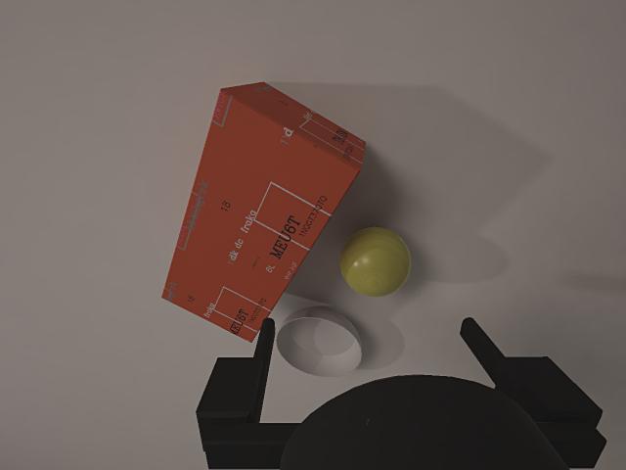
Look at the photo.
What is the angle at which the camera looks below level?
58 deg
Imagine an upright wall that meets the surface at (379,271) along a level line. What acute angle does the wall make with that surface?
69 deg
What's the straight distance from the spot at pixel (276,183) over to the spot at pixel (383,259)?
0.07 meters
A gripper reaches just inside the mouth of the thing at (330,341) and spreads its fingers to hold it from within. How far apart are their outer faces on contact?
0.07 meters
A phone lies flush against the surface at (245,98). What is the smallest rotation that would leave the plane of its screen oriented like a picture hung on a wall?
1 deg
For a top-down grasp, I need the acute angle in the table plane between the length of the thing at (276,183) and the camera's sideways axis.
63 deg
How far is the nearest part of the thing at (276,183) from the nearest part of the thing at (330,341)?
0.02 meters
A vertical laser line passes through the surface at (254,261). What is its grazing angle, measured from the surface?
90 deg
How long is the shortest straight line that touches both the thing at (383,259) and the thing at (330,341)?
0.04 meters
